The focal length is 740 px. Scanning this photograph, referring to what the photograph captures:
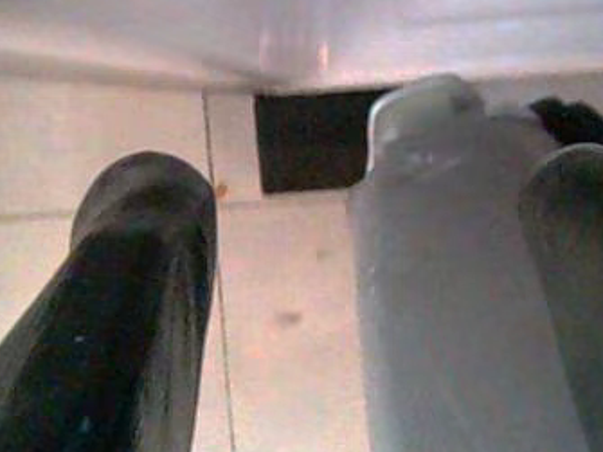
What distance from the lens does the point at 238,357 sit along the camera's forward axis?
60.4 centimetres

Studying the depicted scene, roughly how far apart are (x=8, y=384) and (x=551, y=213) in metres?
0.068

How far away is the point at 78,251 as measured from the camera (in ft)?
0.249

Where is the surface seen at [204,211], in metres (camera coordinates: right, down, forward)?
(-0.012, -0.002, 0.095)

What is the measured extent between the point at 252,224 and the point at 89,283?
1.694ft

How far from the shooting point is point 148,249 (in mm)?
76

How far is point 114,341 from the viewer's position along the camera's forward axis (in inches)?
2.54

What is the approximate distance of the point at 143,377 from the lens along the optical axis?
0.064 metres

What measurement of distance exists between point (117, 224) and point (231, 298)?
523 mm

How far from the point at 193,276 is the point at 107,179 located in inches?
0.93

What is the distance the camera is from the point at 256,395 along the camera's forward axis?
23.81 inches

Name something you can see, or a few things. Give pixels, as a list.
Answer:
- grey-white bottle (461, 321)

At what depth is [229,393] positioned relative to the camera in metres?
0.606

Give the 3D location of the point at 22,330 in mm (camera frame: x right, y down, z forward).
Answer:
(-25, 9, 67)

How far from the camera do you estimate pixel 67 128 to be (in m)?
0.560
